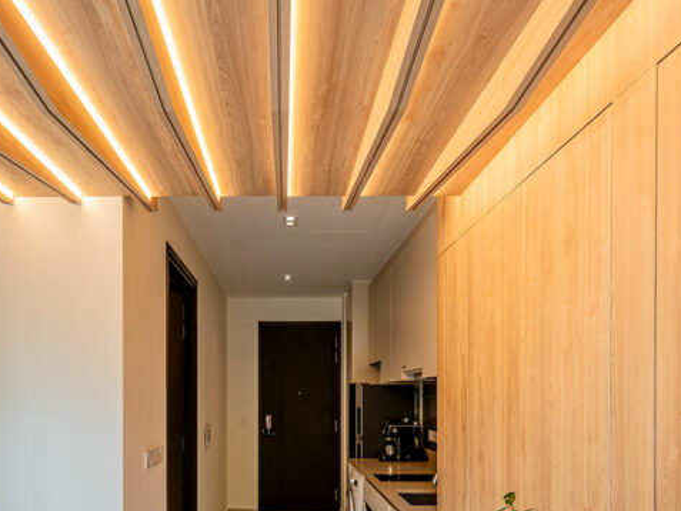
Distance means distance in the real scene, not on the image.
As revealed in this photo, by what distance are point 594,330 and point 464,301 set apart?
129cm

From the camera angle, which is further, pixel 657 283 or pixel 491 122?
pixel 491 122

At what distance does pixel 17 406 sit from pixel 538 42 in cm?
243

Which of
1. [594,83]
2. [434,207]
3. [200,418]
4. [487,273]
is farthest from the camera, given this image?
[200,418]

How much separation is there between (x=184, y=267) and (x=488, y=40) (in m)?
3.31

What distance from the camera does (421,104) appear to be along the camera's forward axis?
2.17 m

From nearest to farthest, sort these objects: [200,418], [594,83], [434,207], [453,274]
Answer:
1. [594,83]
2. [453,274]
3. [434,207]
4. [200,418]

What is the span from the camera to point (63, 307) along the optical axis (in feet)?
9.81

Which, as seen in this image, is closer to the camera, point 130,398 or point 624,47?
point 624,47

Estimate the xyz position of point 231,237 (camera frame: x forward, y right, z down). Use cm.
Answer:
(498, -75, -12)

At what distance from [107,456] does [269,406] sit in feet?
17.8

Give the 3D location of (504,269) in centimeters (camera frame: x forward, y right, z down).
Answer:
(260, 57, 5)

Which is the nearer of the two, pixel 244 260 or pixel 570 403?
pixel 570 403

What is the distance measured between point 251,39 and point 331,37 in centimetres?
19

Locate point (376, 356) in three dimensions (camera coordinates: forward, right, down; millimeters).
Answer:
(6799, 326, 947)

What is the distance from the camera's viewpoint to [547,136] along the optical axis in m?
2.24

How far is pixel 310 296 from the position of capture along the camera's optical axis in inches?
325

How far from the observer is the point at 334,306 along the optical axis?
8.42 metres

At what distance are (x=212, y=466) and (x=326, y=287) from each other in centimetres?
220

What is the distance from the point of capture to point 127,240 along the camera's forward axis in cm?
311

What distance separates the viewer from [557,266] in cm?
212

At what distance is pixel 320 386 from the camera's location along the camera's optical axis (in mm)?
8353

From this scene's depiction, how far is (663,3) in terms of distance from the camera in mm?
1586
